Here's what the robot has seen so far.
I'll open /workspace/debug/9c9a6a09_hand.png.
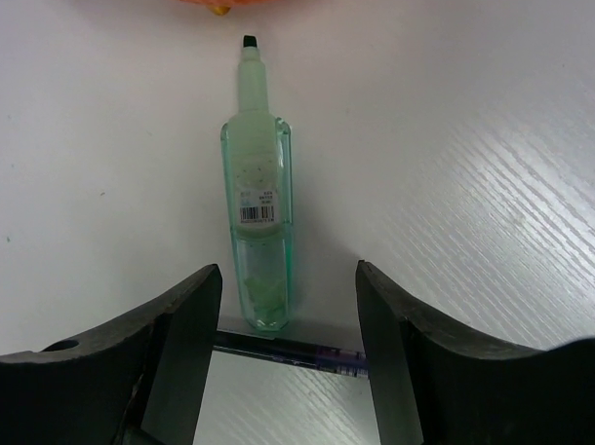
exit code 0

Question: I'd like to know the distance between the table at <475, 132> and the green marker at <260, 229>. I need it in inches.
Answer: 3.4 in

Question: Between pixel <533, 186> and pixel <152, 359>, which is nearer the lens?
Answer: Pixel <152, 359>

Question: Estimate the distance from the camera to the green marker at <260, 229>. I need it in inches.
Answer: 5.8 in

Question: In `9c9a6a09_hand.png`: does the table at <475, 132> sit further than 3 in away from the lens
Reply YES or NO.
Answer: YES

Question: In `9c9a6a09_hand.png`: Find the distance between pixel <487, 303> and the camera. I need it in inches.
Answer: 5.6 in

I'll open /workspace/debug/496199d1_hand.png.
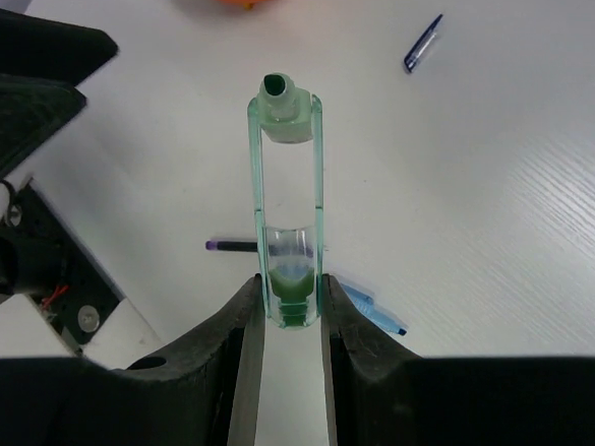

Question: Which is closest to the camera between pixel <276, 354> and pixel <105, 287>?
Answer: Pixel <276, 354>

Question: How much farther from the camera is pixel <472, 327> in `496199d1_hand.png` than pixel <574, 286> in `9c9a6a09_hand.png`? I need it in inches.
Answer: 6.7 in

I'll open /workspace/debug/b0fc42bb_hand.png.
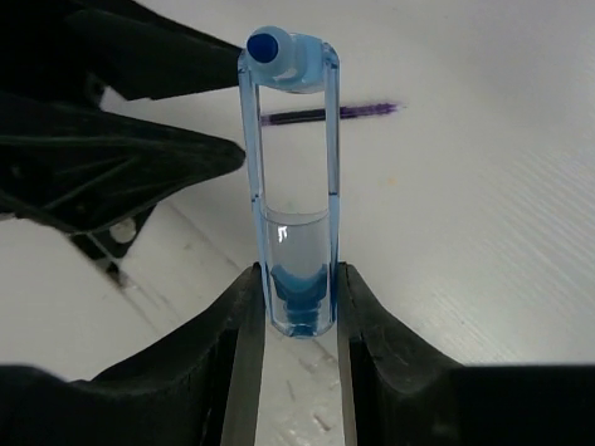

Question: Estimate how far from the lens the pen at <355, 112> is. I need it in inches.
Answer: 14.5 in

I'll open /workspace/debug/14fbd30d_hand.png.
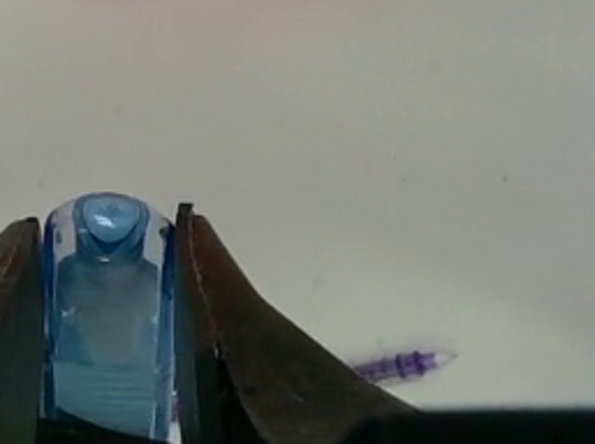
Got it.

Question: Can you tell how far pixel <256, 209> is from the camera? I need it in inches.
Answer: 15.6 in

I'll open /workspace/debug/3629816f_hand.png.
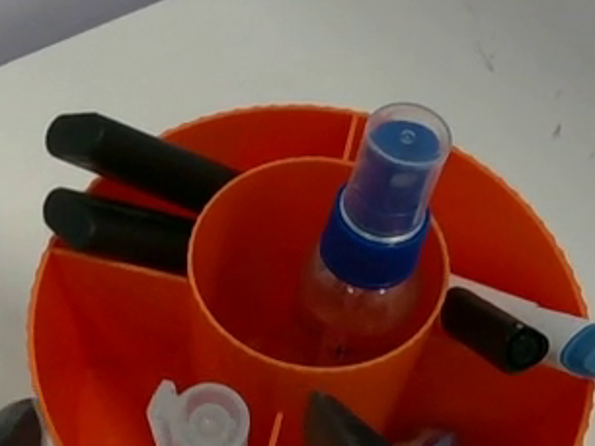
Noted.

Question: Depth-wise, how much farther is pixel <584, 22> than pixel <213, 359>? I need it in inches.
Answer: 10.0 in

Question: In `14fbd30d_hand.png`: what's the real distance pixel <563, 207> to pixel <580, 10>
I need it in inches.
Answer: 3.0 in

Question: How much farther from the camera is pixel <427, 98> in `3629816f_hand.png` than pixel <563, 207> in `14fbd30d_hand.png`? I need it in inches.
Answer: 2.1 in

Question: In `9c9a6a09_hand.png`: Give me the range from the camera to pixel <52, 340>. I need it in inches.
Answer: 7.2 in

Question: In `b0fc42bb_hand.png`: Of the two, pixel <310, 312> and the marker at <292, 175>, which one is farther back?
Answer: The marker at <292, 175>

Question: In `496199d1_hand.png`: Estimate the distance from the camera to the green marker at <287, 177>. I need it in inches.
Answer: 14.4 in

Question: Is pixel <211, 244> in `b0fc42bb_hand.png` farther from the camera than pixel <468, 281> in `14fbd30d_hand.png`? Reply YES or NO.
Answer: YES

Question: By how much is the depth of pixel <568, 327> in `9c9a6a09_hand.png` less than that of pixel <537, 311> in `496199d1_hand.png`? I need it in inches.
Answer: 6.0 in

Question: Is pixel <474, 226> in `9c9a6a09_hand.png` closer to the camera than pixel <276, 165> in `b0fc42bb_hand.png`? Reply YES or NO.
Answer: YES

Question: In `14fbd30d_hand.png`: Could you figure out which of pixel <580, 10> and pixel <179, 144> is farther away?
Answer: Pixel <179, 144>

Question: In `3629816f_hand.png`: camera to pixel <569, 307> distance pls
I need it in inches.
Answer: 8.4 in

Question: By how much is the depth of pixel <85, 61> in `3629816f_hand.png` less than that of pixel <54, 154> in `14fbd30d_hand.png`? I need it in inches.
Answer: 2.7 in

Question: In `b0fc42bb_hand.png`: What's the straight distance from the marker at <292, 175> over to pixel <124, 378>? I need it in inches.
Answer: 13.2 in

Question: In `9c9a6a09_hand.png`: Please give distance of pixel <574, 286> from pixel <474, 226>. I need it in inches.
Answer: 1.6 in

